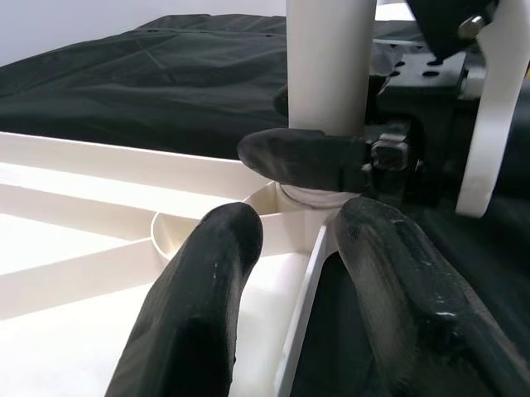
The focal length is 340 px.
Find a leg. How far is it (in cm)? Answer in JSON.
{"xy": [331, 66], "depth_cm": 12.0}
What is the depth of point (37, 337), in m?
0.157
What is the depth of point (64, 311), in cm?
17.2
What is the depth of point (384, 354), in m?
0.066
